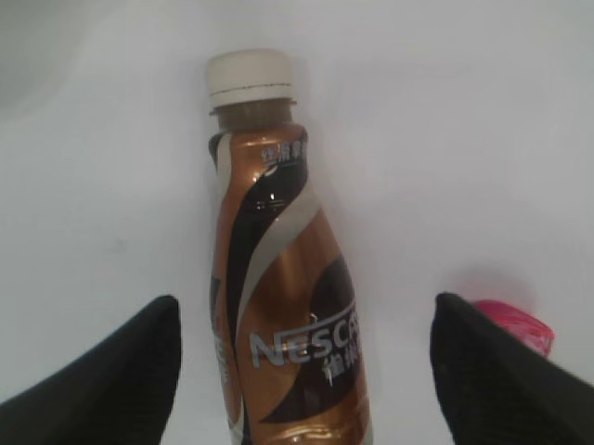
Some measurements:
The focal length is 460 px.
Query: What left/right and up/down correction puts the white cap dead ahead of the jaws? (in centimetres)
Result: left: 1.8 / up: 5.9
